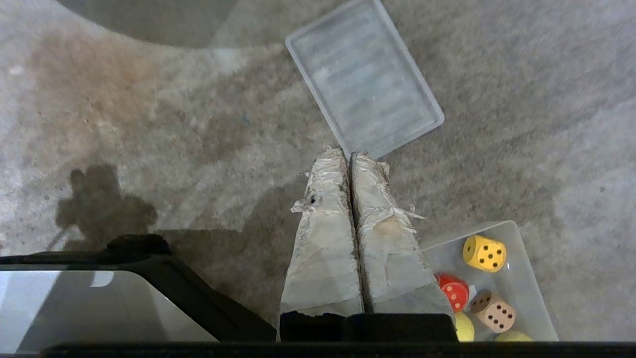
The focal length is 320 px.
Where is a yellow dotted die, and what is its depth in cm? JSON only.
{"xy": [484, 252], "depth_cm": 51.4}
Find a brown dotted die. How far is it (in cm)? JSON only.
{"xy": [493, 311], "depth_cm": 51.1}
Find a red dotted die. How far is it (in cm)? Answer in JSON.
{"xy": [454, 290], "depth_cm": 51.5}
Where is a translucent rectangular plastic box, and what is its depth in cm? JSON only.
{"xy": [526, 279], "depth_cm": 50.7}
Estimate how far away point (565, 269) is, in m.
0.559
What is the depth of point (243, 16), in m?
0.595
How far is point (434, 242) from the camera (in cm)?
53.6
